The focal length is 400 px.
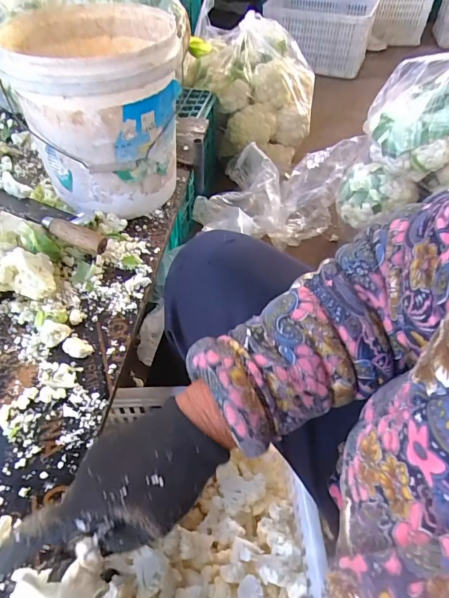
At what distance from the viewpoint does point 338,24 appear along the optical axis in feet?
6.881

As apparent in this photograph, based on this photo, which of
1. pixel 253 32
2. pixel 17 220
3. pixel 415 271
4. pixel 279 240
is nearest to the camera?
pixel 415 271

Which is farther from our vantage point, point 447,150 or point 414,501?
point 447,150

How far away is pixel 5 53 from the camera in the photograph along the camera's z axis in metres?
0.499

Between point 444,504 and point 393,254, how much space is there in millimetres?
181

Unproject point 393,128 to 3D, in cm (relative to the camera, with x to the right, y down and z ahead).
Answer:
(35.7, -36.3, 88.3)

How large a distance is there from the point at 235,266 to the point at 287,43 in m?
1.316

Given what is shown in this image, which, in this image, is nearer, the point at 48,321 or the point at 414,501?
the point at 414,501

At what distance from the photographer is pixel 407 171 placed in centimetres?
91.8

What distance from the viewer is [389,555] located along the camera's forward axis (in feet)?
0.652

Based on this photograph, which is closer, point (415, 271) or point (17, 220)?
point (415, 271)

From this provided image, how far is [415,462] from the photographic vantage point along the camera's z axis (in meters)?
0.205

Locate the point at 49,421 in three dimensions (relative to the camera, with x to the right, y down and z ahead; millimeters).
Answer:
(-204, 142, 453)

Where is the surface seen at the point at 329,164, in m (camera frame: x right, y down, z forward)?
(0.318, -0.410, 1.255)

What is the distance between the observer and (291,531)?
1.712ft

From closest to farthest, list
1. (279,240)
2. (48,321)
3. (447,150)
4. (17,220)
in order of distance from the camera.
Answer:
1. (48,321)
2. (17,220)
3. (447,150)
4. (279,240)

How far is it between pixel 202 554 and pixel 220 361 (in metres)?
0.345

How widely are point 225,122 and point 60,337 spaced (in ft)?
3.349

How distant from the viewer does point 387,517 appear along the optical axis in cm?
21.9

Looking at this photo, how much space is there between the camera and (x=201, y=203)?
3.449ft

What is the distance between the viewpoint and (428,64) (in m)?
0.973

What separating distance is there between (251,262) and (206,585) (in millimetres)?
387

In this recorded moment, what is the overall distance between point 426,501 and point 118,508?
0.185m
